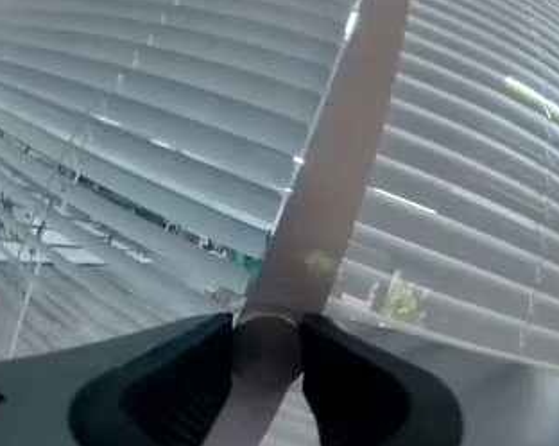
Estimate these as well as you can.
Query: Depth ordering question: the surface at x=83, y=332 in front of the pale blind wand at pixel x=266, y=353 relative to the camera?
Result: nope
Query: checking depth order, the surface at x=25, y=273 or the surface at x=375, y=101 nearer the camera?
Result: the surface at x=375, y=101
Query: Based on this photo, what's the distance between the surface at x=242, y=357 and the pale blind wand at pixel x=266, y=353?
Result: 0.9 centimetres
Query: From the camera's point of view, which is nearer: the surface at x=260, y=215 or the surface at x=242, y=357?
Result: the surface at x=242, y=357
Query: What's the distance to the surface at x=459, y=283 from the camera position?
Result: 13.7 centimetres
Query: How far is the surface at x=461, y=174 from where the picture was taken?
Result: 14.4 centimetres
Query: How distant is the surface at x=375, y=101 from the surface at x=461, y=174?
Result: 7.3 centimetres
